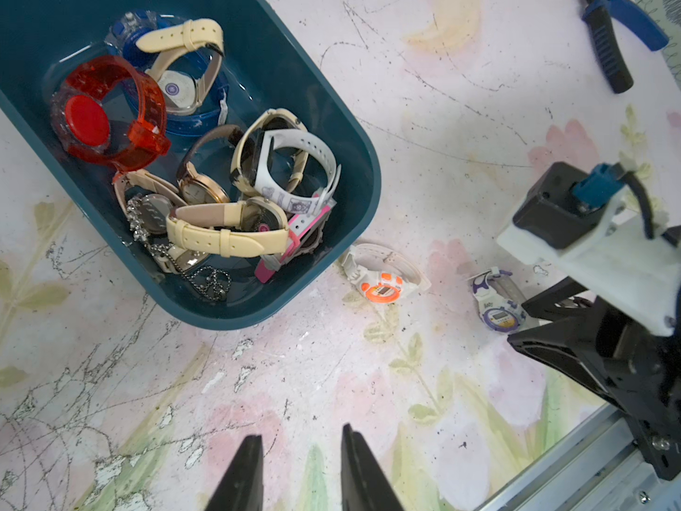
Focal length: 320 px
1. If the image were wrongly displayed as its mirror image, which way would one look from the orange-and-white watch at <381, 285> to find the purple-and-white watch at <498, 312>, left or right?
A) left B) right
A
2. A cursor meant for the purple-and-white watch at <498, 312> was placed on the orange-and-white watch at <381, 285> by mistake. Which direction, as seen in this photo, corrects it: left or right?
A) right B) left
A
